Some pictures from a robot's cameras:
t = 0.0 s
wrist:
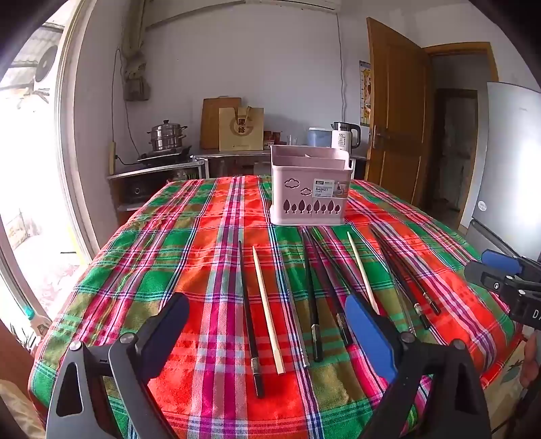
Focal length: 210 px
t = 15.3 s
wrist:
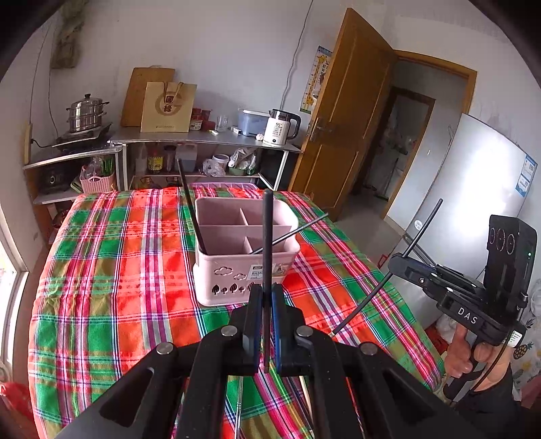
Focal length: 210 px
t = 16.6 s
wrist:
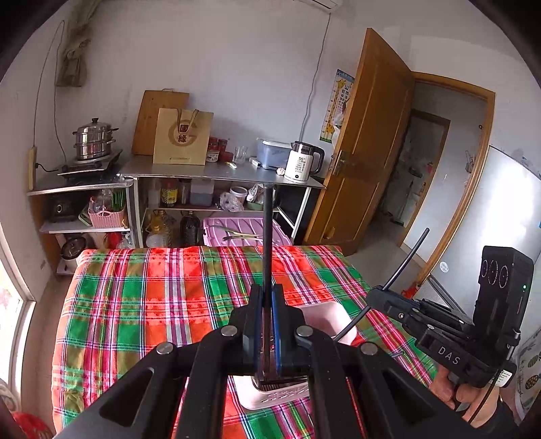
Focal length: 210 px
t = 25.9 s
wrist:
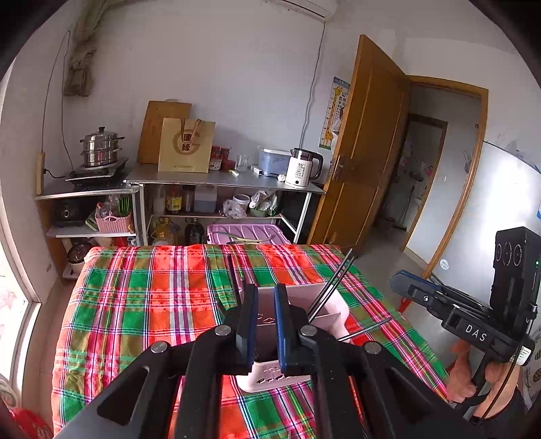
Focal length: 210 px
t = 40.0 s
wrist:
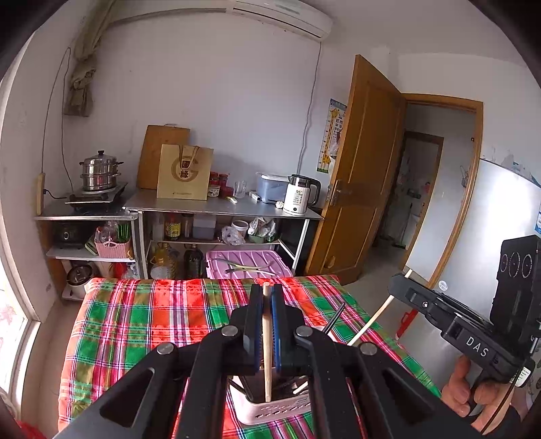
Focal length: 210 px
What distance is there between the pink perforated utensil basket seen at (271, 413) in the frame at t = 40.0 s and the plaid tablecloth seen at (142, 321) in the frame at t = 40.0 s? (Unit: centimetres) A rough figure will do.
approx. 32 centimeters

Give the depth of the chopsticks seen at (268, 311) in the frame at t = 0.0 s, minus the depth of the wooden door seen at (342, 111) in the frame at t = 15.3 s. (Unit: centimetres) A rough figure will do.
-106 centimeters

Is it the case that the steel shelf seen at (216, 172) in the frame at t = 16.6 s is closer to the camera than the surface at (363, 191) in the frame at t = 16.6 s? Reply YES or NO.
YES

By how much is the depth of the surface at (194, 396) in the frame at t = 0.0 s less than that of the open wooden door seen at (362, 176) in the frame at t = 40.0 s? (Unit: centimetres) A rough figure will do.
128 centimeters

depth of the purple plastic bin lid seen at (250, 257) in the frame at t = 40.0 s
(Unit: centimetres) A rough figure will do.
approx. 148 centimeters

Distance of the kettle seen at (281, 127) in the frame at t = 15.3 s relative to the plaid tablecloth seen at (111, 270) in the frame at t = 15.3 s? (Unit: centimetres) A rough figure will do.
approx. 119 centimeters

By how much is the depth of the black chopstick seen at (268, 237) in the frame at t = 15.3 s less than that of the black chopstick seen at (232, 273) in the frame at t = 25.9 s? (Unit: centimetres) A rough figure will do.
36 centimeters

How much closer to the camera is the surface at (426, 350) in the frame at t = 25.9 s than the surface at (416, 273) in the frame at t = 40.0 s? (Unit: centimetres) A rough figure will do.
201 centimeters

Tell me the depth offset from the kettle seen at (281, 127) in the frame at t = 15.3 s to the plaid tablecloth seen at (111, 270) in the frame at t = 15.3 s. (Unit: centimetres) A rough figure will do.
approx. -86 centimeters

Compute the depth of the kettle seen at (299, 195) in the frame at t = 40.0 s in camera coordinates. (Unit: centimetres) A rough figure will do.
approx. 123 centimeters

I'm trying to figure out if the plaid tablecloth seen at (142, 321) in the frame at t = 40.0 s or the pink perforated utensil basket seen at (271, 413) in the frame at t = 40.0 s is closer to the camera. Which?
the pink perforated utensil basket

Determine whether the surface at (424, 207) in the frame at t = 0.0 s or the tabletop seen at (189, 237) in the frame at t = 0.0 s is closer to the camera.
the tabletop seen at (189, 237) in the frame at t = 0.0 s

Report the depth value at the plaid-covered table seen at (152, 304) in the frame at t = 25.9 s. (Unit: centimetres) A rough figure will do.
approx. 35 centimeters

